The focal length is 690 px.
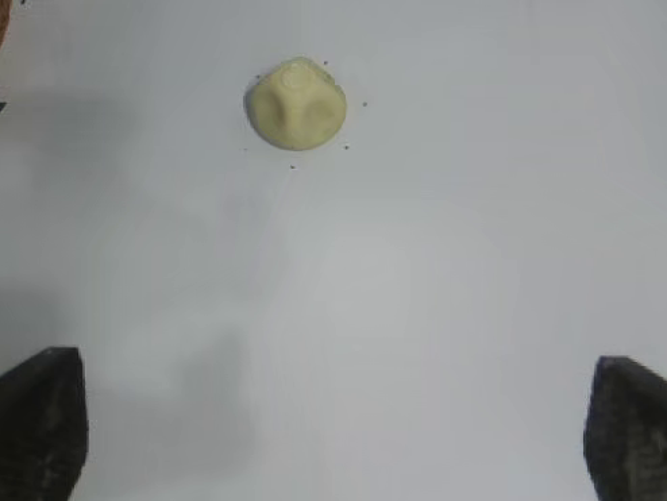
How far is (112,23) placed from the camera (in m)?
0.489

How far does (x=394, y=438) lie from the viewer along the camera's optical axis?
376 mm

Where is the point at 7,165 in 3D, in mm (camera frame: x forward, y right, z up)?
(446, -208, 55)

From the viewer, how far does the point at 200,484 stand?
1.213 ft

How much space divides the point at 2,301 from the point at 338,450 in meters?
0.213

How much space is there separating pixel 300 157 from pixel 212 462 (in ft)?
0.624

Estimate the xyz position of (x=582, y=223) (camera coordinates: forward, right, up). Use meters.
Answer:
(0.422, 0.152, 0.017)

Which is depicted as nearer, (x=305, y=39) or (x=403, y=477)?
(x=403, y=477)

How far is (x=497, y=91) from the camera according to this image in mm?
460

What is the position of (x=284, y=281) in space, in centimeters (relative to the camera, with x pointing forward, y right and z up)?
(41.1, -2.9, -1.8)

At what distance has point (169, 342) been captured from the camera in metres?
0.398

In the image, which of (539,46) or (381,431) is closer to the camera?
(381,431)

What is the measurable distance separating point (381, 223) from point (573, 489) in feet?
0.586

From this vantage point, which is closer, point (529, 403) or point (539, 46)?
point (529, 403)

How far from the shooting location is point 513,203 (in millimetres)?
428

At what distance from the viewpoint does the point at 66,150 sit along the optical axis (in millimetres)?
449

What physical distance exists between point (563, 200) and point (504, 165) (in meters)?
0.042

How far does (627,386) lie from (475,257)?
0.309m

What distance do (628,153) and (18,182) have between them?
0.387 meters

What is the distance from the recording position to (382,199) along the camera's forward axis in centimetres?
43.0

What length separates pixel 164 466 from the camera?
1.224 feet
